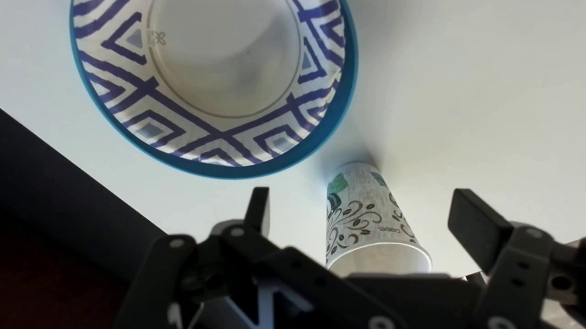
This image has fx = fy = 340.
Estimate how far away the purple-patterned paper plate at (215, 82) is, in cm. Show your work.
Real size ≈ 17.2 cm
Edge pixels: (86, 89), (354, 89)
Size in pixels = 354 - 86 = 268 px
Distance = focal length · real size / size in pixels = 340 · 17.2 / 268 = 21.8 cm
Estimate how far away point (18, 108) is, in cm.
29.7
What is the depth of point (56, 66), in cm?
27.4
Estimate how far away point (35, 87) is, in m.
0.28
